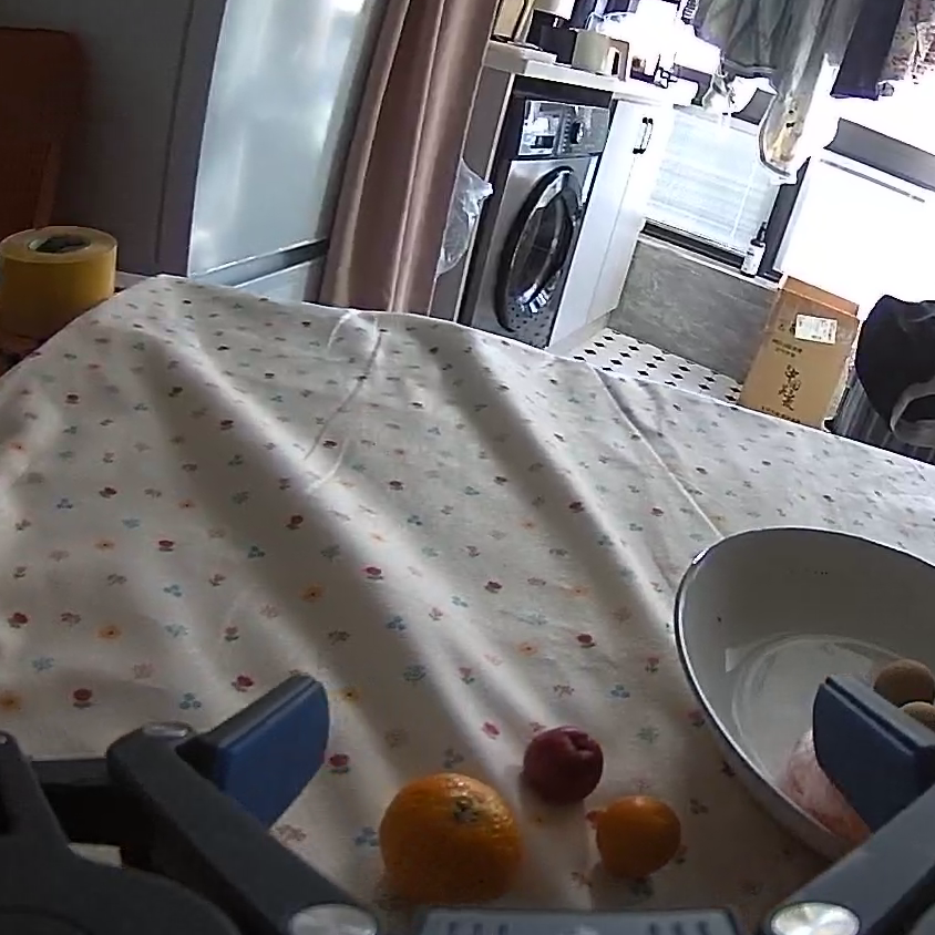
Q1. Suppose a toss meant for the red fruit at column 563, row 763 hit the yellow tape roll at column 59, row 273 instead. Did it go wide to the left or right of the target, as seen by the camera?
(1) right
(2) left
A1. (2)

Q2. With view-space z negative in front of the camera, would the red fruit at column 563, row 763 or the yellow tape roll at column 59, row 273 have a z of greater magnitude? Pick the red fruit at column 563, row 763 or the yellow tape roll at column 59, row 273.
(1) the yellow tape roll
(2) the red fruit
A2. (1)

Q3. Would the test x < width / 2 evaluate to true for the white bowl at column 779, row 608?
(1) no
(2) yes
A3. (1)

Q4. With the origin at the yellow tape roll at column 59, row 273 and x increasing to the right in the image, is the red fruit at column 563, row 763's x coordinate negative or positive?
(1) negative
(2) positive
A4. (2)

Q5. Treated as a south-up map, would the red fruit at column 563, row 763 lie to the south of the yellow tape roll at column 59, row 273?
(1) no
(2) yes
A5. (1)

